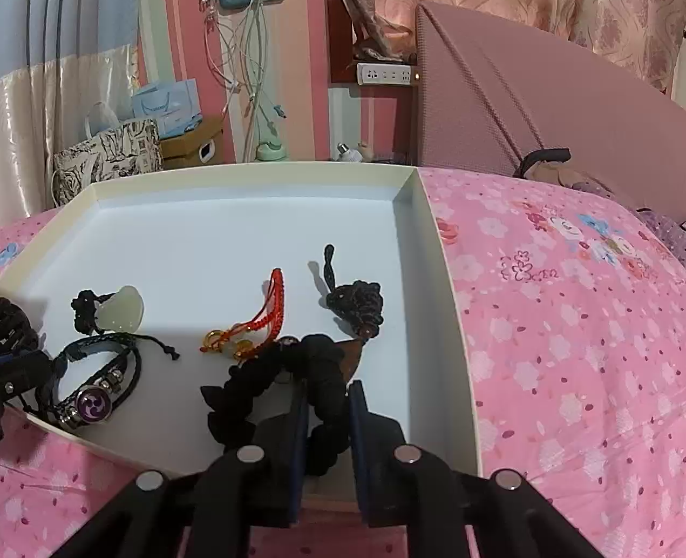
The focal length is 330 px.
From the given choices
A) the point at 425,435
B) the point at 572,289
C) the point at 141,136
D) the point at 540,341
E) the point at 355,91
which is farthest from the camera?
the point at 355,91

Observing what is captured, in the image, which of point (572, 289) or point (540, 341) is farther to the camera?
point (572, 289)

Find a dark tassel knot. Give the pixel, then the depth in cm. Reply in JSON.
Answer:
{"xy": [359, 301], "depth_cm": 16.4}

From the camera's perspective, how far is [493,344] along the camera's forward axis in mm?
162

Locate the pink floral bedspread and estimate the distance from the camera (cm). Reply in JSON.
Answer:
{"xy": [593, 338], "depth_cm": 15.7}

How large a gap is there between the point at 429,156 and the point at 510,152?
0.242m

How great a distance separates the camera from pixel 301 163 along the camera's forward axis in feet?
0.855

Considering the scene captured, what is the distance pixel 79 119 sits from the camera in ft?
1.764

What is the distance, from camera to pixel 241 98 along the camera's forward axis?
80.8cm

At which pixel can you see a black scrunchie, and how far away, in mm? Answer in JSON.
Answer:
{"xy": [264, 382], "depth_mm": 126}

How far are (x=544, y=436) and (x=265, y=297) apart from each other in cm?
16.7

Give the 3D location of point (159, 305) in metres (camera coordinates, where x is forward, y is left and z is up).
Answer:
(0.184, 0.113, -0.015)

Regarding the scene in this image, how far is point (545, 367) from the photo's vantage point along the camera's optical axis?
0.485ft

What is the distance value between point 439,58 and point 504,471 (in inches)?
34.30

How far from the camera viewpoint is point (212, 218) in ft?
0.840

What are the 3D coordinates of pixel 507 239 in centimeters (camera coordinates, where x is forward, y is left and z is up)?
(22.9, -12.4, 3.2)

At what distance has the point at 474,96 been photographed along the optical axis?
71.5cm

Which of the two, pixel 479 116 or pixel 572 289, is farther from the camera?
pixel 479 116

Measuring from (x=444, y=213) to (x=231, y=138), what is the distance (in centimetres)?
82.9

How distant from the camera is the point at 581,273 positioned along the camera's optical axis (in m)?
0.199

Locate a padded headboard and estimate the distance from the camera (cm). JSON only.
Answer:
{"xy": [540, 112], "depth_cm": 72.7}

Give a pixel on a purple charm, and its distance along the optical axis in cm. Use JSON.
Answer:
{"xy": [94, 401], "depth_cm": 11.6}
